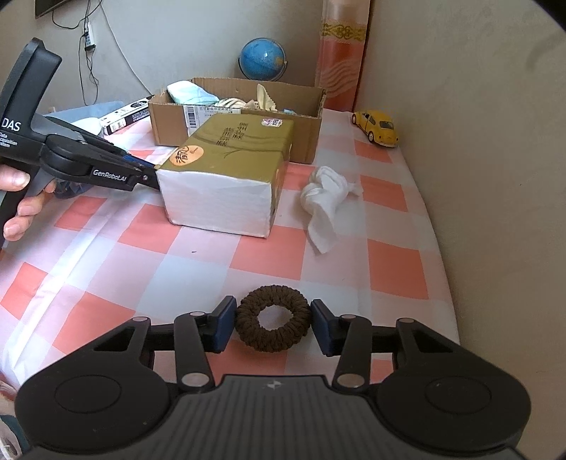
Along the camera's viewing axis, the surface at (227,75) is 1134 millimetres out.
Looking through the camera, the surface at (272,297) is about 142 millimetres away.
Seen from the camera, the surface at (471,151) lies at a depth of 195 millimetres.
